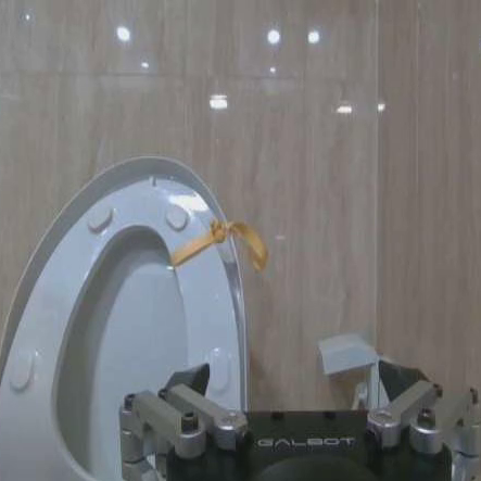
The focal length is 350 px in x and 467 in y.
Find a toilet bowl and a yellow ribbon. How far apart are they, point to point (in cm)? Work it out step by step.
Toilet bowl: at (103, 320), depth ~ 59.3 cm
Yellow ribbon: at (219, 230), depth ~ 57.2 cm
Gap across the image ~ 23.1 cm
Depth gap = 59.3 - 57.2 = 2.1 cm
Total distance = sqrt(gap across the image**2 + depth gap**2) = sqrt(23.1**2 + 2.1**2) = 23.2 cm
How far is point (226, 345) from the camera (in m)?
0.523
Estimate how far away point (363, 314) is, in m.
0.821
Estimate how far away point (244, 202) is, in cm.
85.3
